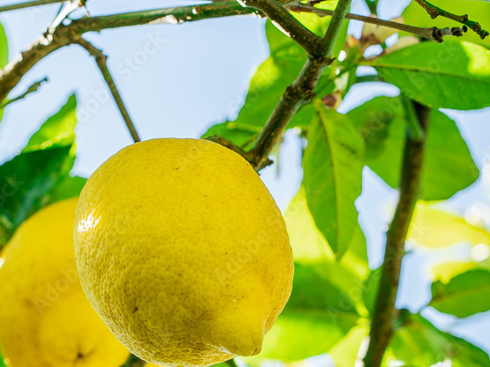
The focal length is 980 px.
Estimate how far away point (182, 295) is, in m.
0.30
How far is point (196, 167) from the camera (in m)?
0.32
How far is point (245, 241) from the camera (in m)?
0.31
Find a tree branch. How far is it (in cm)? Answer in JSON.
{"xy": [390, 266], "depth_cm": 46.5}
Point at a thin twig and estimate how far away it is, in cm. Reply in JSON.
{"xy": [385, 23], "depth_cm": 31.6}
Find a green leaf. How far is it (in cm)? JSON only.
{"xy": [333, 176], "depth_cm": 39.8}
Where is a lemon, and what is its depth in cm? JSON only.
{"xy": [182, 251], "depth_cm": 30.4}
